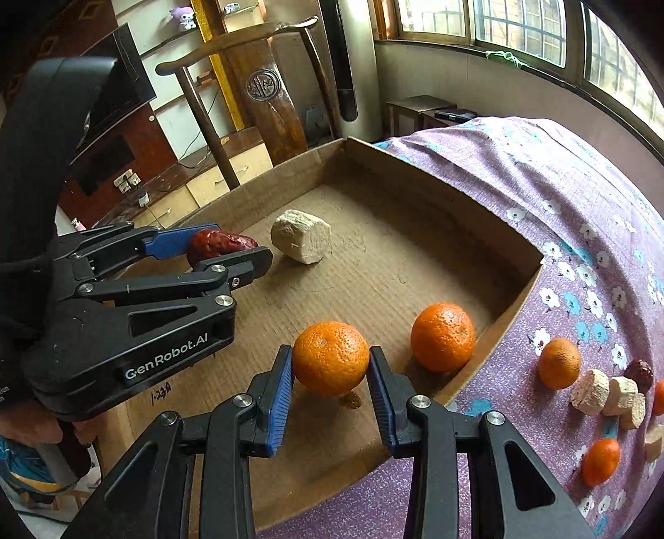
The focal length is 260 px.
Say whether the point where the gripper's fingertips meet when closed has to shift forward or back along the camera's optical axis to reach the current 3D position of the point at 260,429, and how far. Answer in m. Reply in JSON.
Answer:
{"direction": "back", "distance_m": 0.062}

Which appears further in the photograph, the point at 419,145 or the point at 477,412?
the point at 419,145

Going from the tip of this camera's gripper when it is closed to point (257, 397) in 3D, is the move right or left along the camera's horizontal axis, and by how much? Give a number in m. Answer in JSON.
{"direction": "left", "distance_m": 0.025}

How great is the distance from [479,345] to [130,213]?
181.8cm

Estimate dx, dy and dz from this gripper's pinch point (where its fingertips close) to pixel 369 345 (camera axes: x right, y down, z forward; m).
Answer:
(0.023, -0.002, 0.015)

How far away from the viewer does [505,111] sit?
82.8cm

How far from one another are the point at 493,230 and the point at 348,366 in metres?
0.133

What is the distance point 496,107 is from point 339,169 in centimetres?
134.6

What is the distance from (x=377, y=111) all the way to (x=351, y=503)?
79.71 inches

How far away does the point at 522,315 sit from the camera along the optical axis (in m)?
0.143

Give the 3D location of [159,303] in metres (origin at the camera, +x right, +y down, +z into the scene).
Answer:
(-0.059, 0.006, 0.075)

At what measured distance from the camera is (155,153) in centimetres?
134.2

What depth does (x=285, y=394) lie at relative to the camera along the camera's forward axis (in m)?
0.091

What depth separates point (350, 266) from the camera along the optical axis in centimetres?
17.7

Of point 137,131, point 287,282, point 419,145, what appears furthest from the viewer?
point 137,131

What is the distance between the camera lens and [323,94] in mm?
601

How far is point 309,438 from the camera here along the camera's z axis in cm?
12.1

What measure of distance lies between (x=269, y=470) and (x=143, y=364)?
0.098 m

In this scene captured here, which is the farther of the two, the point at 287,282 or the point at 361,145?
the point at 361,145

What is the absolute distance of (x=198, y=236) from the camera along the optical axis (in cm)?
14.1

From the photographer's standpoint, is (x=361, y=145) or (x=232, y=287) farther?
(x=361, y=145)

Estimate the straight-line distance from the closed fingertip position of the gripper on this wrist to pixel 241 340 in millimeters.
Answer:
65

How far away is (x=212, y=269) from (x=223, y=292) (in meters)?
0.013

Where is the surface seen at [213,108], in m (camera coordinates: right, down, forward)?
(-0.820, -1.276, 1.359)

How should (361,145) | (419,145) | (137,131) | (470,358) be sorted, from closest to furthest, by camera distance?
(470,358), (361,145), (419,145), (137,131)

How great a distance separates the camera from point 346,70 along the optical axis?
1.200 meters

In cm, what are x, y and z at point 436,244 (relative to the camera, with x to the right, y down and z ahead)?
(8.1, -3.1, 17.6)
